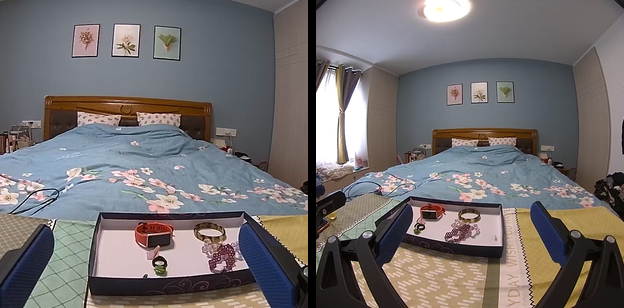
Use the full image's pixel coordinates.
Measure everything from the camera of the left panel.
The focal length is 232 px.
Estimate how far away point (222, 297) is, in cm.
25.1
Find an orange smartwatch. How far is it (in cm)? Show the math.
Pixel: (154, 235)
Endpoints: (134, 236), (172, 236)
Span in the image = 172 − 134 = 38 px
Physical span ≈ 6.3 cm
Depth = focal length × physical span ÷ span in the image = 232 × 6.3 ÷ 38 = 38.5 cm
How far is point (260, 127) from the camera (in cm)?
258.5
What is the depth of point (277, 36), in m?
2.277
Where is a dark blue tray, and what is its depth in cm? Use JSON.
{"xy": [169, 285], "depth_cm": 25.5}
